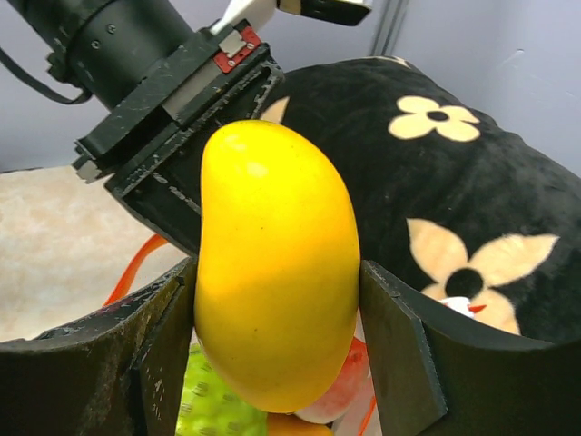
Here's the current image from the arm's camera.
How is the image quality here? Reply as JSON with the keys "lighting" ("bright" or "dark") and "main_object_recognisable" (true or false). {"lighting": "bright", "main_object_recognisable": true}
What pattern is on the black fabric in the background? Large tan flowers with dark centres
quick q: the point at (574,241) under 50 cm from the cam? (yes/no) yes
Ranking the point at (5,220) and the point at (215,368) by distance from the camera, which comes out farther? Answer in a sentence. I think the point at (5,220).
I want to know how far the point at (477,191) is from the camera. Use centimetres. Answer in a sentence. That's 34.4 cm.
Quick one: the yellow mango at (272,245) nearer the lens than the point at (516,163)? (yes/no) yes
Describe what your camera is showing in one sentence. My black gripper fingers are around a shiny yellow-orange mango-like object, with other colourful items below it, a second black mechanical device behind it, and a dark flowered cushion or fabric in the background.
